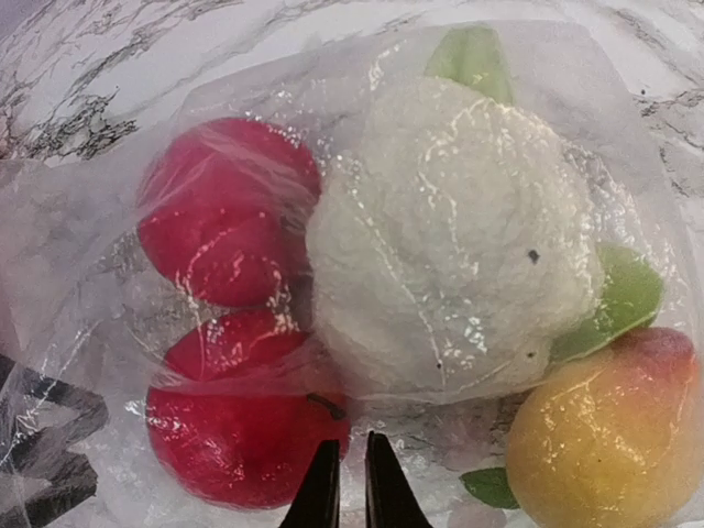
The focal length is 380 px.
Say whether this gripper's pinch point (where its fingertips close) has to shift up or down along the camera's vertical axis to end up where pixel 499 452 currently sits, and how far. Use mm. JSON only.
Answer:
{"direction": "down", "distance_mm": 33}

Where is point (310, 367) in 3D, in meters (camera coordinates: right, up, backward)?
(-0.012, -0.039, -0.134)

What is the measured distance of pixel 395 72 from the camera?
0.185 meters

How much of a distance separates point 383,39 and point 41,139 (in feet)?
1.033

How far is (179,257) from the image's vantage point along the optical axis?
0.448 ft

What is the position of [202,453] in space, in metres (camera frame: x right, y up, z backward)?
(-0.049, -0.068, -0.115)

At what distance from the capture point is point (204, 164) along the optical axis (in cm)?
14.1

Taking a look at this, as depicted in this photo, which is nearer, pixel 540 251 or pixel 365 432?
pixel 540 251

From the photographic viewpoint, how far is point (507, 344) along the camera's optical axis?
0.337 feet

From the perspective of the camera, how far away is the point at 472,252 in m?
0.096

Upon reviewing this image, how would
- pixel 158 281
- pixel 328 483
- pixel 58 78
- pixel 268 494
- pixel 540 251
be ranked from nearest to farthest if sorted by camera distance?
pixel 328 483, pixel 540 251, pixel 268 494, pixel 158 281, pixel 58 78

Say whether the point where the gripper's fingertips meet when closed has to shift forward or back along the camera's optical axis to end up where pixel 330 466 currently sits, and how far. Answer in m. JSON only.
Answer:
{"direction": "back", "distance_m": 0.018}

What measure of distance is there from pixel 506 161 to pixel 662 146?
14.0 cm

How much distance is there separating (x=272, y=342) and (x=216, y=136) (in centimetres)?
8.5

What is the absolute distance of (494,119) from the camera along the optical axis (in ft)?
0.339

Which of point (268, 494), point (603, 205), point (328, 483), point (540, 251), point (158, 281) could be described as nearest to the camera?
point (328, 483)

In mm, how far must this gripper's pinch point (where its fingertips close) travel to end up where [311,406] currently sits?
41

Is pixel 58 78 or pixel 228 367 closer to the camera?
pixel 228 367

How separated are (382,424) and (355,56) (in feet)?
0.635

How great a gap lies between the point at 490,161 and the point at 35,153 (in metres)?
0.374

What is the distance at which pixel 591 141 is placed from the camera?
15.6 centimetres

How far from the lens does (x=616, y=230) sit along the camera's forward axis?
14.2 cm

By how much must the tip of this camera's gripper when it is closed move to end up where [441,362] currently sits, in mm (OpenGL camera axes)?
(27, 21, -14)

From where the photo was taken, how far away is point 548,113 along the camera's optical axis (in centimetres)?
16.3

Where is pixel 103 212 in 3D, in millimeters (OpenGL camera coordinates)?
(-162, 33, -220)

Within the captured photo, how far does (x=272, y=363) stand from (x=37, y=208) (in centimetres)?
27.0
